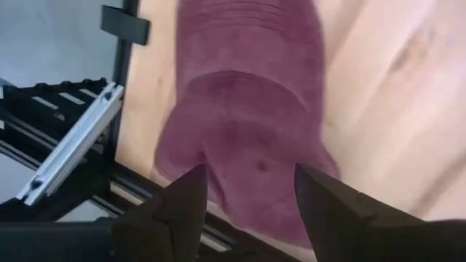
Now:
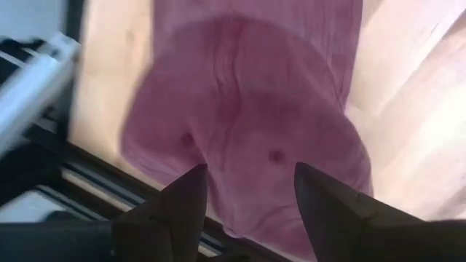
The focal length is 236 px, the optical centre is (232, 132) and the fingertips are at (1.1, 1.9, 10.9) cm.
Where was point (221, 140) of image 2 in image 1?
[224, 156]
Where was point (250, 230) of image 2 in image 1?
[248, 223]
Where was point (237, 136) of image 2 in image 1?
[235, 153]
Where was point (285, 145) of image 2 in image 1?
[269, 159]
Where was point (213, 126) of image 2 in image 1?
[219, 146]
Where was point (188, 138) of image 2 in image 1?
[202, 155]
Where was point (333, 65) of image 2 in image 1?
[304, 100]
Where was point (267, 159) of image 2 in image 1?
[257, 169]
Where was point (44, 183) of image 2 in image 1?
[98, 194]
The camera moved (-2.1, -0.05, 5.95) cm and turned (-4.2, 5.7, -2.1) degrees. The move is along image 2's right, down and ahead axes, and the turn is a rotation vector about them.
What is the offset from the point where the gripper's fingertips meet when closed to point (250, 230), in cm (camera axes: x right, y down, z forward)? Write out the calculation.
Same point in image 1: (248, 223)
Lens distortion: small
With the camera's turn undone = (248, 223) rotated by (4.2, -5.7, 2.1) degrees = (221, 204)
Parallax in x = 221 - 250 = -29 px
Pixels from centre = 221 - 232 = -11 px
Depth = (focal length * move right - pixels from centre * move ahead) / parallax = (236 * (-2.1) - (-11) * 5.95) / (-29) = (-495.6 - (-65.45)) / (-29) = -430.15 / (-29) = 14.8 cm
Right of the camera = (x - centre x) * depth / focal length = (250 - 232) * 14.8 / 236 = 1.1 cm
Down from the camera = (y - centre y) * depth / focal length = (230 - 132) * 14.8 / 236 = 6.1 cm
Offset = (right, down, depth) - fingertips = (1.1, 6.1, 14.8) - (1.1, 1.9, 10.9) = (0.0, 4.2, 3.9) cm
Between the fingers? no
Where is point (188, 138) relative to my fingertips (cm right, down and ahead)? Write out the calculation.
Same point in image 1: (202, 155)
Lens distortion: small
With the camera's turn undone = (202, 155) rotated by (4.2, -5.7, 2.1) degrees = (177, 136)
Parallax in x = 177 - 188 = -11 px
Pixels from centre = 177 - 232 = -55 px
Depth = (focal length * move right - pixels from centre * move ahead) / parallax = (236 * (-2.1) - (-55) * 5.95) / (-11) = (-495.6 - (-327.25)) / (-11) = -168.35 / (-11) = 15.3 cm
Right of the camera = (x - centre x) * depth / focal length = (188 - 232) * 15.3 / 236 = -2.9 cm
Down from the camera = (y - centre y) * depth / focal length = (138 - 132) * 15.3 / 236 = 0.4 cm
Offset = (right, down, depth) - fingertips = (-2.9, 0.4, 15.3) - (1.1, 1.9, 10.9) = (-4.0, -1.5, 4.4) cm
Between the fingers? no
